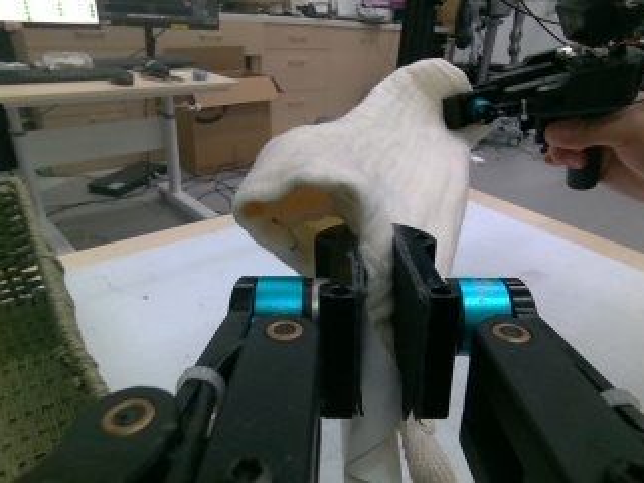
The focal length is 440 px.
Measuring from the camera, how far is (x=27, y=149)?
1.656 m

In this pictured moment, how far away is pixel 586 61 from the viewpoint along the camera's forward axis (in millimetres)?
289

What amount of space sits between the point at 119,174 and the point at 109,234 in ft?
2.008

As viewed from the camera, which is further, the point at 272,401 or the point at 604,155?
the point at 604,155

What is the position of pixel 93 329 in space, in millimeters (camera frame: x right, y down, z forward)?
(-203, 78, 389)

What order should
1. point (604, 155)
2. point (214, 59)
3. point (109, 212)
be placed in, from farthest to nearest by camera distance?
point (214, 59), point (109, 212), point (604, 155)

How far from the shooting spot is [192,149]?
8.233 ft

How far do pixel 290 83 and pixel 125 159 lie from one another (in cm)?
126.3

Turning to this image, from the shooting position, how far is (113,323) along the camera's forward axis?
15.64 inches

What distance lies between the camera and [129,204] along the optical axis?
7.163 ft

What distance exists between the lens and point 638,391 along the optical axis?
0.357m

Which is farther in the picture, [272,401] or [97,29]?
[97,29]

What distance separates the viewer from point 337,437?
0.995ft

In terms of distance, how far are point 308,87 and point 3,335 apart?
311.6cm

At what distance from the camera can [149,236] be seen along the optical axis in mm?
575

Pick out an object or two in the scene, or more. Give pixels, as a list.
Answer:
- cloth [375,182]

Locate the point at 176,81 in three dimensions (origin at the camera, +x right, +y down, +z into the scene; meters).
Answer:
(-0.534, -0.587, 1.604)

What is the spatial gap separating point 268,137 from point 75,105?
3.510 ft
